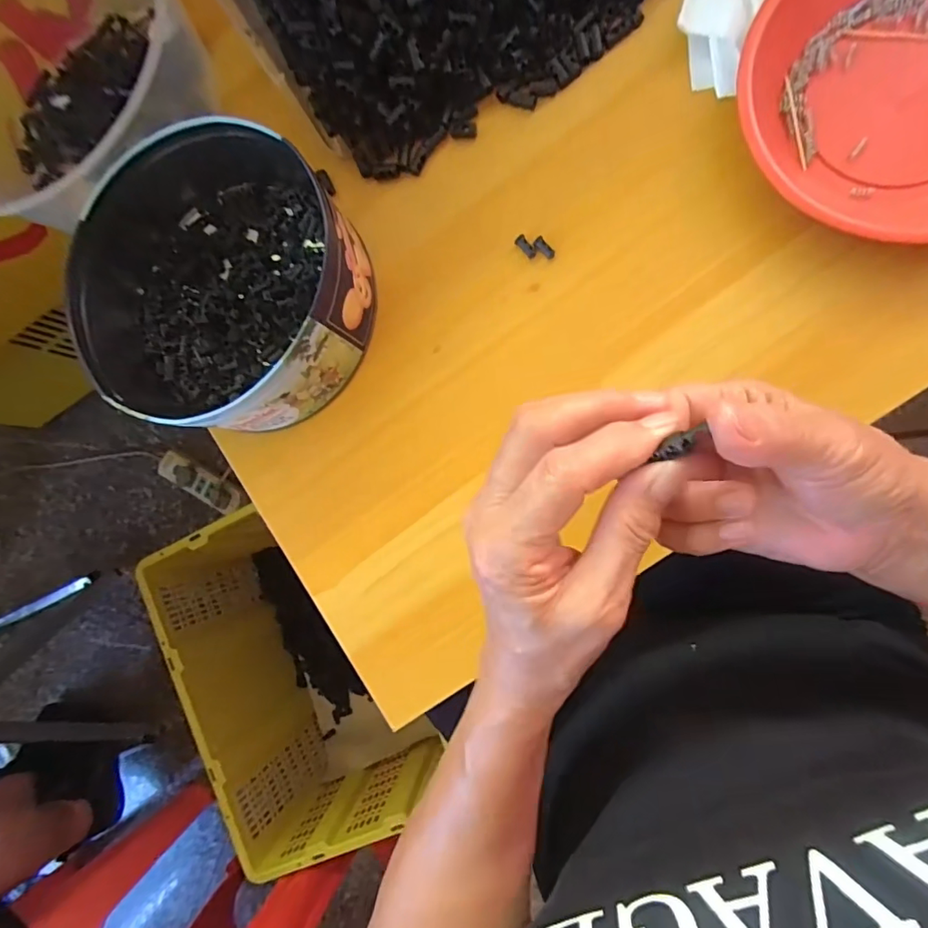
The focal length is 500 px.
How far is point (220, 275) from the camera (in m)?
0.31
